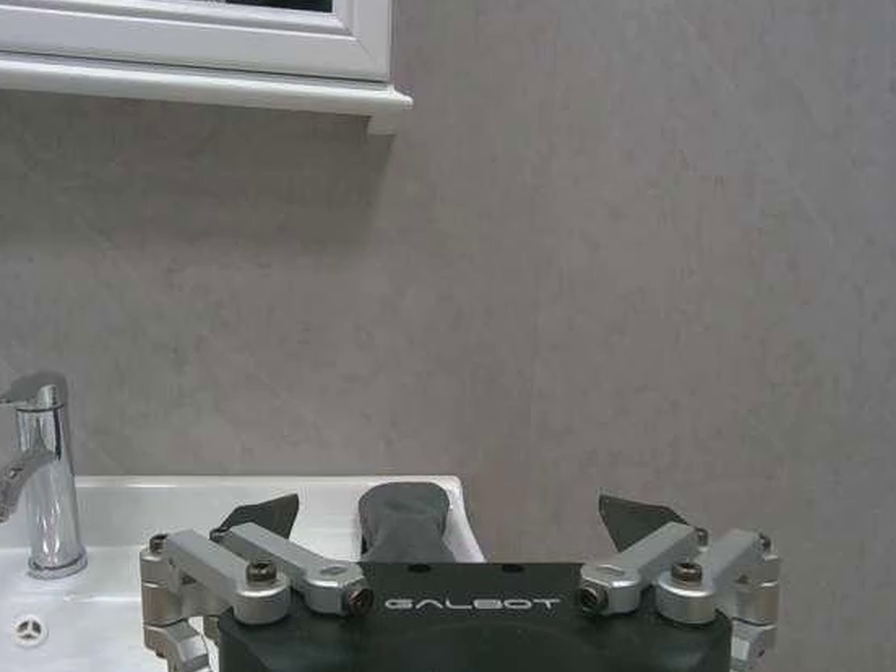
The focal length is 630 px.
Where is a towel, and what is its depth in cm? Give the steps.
Pixel: (403, 521)
Endpoints: (359, 522), (448, 522)
Span in the image = 448 - 359 = 89 px
Actual span ≈ 8.8 cm
Distance from the camera = focal length · actual span / span in the image = 630 · 8.8 / 89 = 62.3 cm
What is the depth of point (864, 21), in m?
0.672
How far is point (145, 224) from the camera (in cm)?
60.9
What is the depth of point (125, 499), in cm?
63.3
